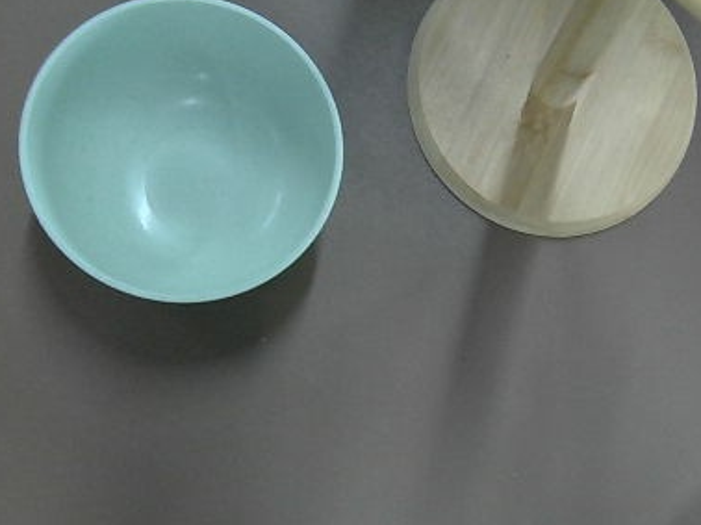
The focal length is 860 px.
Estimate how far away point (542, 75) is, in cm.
41.0
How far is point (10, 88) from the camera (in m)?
0.414
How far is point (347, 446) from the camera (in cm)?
41.5
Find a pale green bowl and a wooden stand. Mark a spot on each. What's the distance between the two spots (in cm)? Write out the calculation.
Pale green bowl: pixel (182, 151), depth ~ 41.3 cm
Wooden stand: pixel (553, 71), depth ~ 39.6 cm
Gap across the image ~ 17.9 cm
Depth gap = 41.3 - 39.6 = 1.7 cm
Straight-line distance = sqrt(gap across the image**2 + depth gap**2) = sqrt(17.9**2 + 1.7**2) = 18.0 cm
